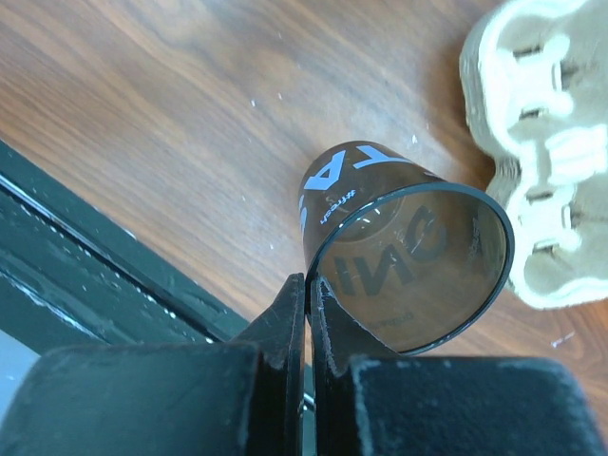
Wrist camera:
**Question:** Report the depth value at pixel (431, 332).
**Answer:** About 16.7 cm

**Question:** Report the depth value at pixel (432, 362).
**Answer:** About 3.3 cm

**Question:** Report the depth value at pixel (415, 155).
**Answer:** About 31.7 cm

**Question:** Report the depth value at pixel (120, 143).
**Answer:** About 30.9 cm

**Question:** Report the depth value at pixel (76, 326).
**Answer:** About 33.8 cm

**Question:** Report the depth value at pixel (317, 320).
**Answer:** About 9.5 cm

